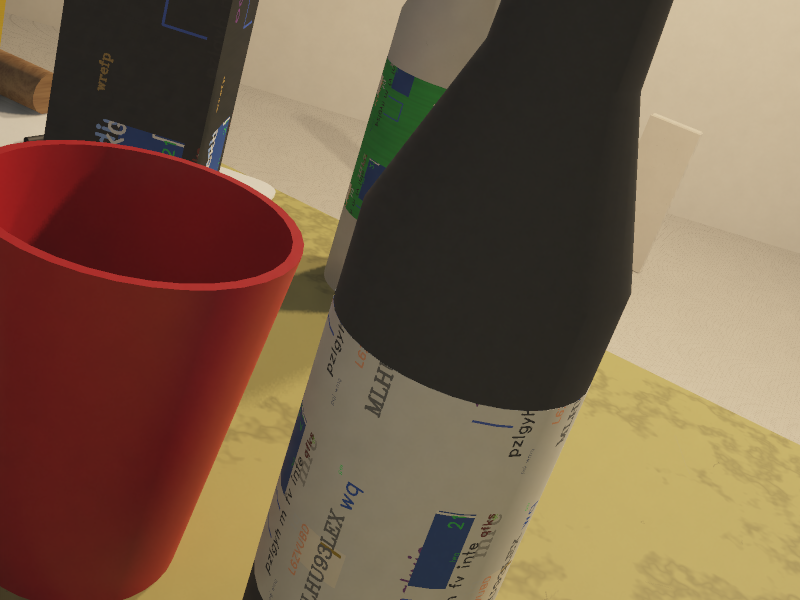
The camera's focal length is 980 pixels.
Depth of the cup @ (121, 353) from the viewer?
219 mm
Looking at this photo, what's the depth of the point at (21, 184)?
260 mm
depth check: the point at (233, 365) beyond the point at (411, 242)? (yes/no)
yes
